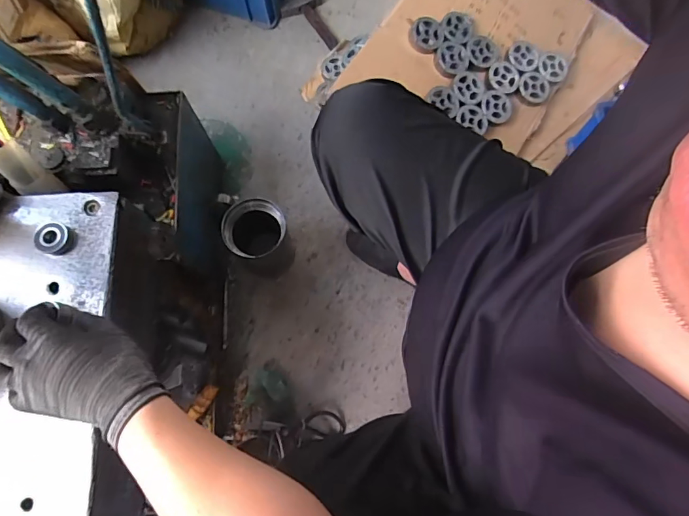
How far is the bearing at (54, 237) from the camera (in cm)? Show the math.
Edges: (33, 239), (76, 239)
Physical span ≈ 5.1 cm
Apparent span = 76 − 33 = 43 px
Focal length ≈ 420 px
Distance from the camera = focal length × physical span / apparent span = 420 × 5.1 / 43 = 49.8 cm
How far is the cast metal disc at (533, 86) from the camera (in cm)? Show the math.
Edges: (535, 71), (535, 104)
Physical span ≈ 8.1 cm
Apparent span = 104 − 71 = 33 px
Distance from the camera = focal length × physical span / apparent span = 420 × 8.1 / 33 = 103.1 cm
